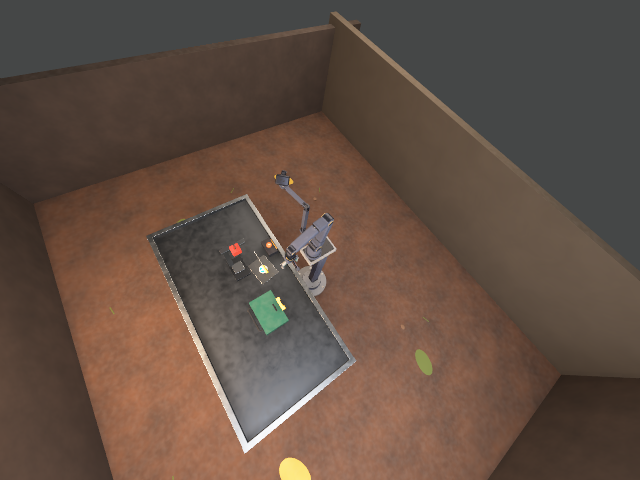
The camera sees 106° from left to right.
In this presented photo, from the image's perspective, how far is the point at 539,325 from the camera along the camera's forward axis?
2.739 meters

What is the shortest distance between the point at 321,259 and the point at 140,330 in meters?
1.925

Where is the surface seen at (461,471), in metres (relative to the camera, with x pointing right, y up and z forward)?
(1.312, -2.146, 2.256)

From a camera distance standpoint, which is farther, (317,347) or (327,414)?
(327,414)

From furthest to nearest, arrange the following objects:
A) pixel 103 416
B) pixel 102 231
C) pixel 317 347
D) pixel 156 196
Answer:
pixel 156 196
pixel 102 231
pixel 103 416
pixel 317 347

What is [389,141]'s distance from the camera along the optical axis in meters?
3.307

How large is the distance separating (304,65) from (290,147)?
3.561ft

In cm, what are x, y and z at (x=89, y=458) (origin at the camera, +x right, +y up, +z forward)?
(-171.6, -162.6, 181.1)

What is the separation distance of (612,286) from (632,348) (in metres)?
0.627

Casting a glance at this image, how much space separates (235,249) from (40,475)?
5.770 ft

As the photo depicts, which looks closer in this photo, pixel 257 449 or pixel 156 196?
pixel 257 449

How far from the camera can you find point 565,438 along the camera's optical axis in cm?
213.5

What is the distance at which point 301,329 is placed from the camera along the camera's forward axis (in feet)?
5.906

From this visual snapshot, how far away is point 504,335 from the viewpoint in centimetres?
290.7

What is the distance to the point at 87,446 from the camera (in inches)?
72.69

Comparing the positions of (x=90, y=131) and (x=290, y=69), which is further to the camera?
(x=290, y=69)

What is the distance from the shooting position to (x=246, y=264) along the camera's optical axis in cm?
195.8

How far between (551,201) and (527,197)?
171 millimetres

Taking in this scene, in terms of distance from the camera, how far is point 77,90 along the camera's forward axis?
2.240 meters

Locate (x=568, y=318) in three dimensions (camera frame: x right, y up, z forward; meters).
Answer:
(2.503, -0.791, 2.451)

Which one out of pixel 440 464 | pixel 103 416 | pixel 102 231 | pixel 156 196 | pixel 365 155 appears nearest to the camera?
pixel 103 416

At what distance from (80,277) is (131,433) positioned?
159.6 centimetres

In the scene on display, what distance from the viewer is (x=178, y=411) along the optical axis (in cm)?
215.0
